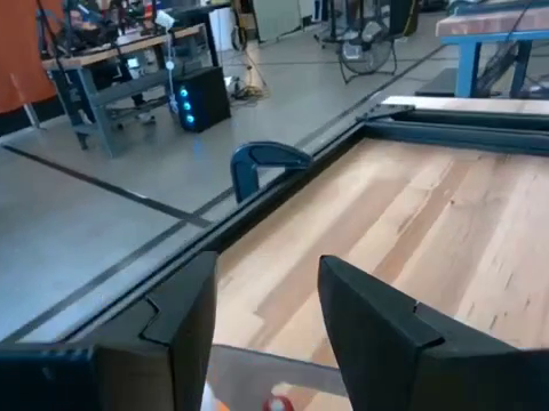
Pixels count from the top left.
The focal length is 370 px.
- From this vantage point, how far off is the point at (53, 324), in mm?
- approximately 1434 mm
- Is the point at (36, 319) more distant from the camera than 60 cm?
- yes
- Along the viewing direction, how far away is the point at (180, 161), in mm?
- approximately 2808 mm
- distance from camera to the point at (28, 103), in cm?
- approximately 395.1 cm
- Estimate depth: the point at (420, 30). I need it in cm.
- approximately 517.8 cm
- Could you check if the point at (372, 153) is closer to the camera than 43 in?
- yes
